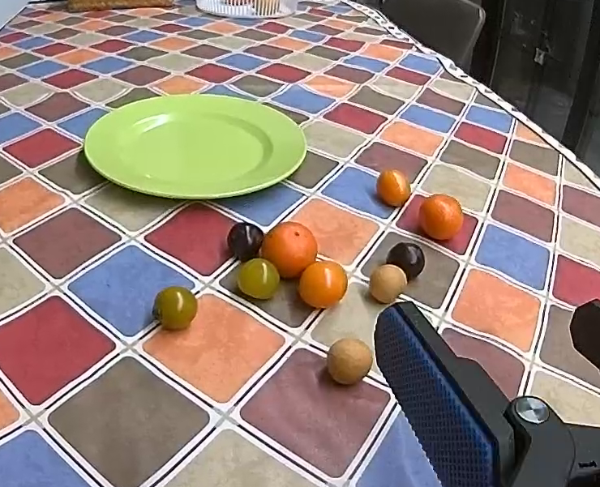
Quick one: depth of the point at (499, 201)?
Options: 98.9 cm | 48.6 cm
48.6 cm
Quick one: depth of the point at (217, 99)?
Options: 6.2 cm | 56.2 cm | 12.9 cm | 26.9 cm
56.2 cm
Quick one: depth of the point at (491, 304)?
Options: 36.7 cm | 74.9 cm | 313.3 cm | 153.2 cm
36.7 cm
Quick one: depth of the point at (160, 98)?
Options: 154.7 cm | 109.3 cm | 77.3 cm | 54.6 cm
54.6 cm
Quick one: depth of the point at (105, 20)?
Options: 363.8 cm | 728.6 cm | 181.7 cm | 90.7 cm
90.7 cm
Quick one: depth of the point at (327, 352)?
Options: 16.1 cm | 29.4 cm | 53.5 cm
29.4 cm
At what distance from the camera does the point at (519, 296) appear?
Options: 37.6 cm | 26.2 cm | 53.9 cm
37.6 cm
